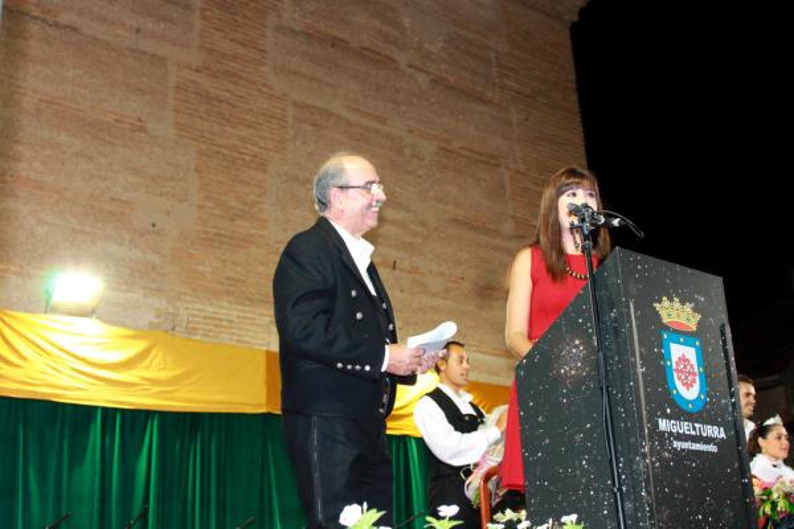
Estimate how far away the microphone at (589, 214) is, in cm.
305.7
